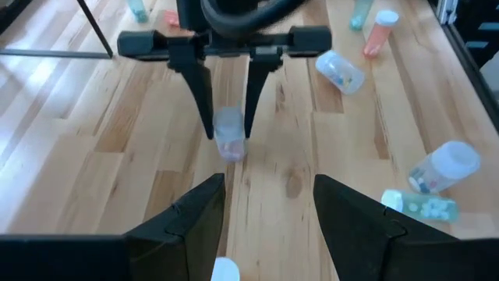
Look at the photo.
1. The white cap seen at (456, 157) less wide than 1.6cm? True or false?
false
